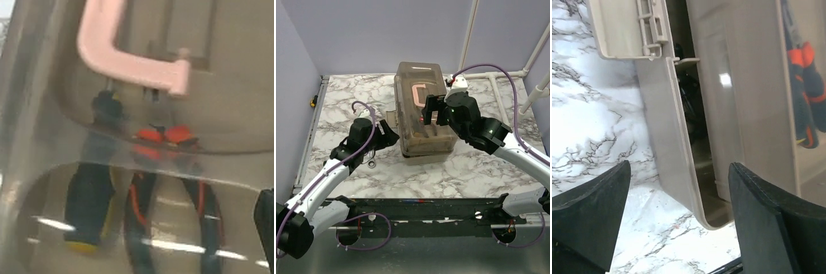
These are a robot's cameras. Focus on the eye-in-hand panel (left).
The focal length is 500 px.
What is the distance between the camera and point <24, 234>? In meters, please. 0.28 meters
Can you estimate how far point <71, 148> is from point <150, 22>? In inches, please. 3 inches
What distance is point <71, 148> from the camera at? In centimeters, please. 29 centimeters
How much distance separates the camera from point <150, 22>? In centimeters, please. 25 centimeters
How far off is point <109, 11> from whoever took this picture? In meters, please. 0.25 meters
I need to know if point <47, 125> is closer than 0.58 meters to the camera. yes
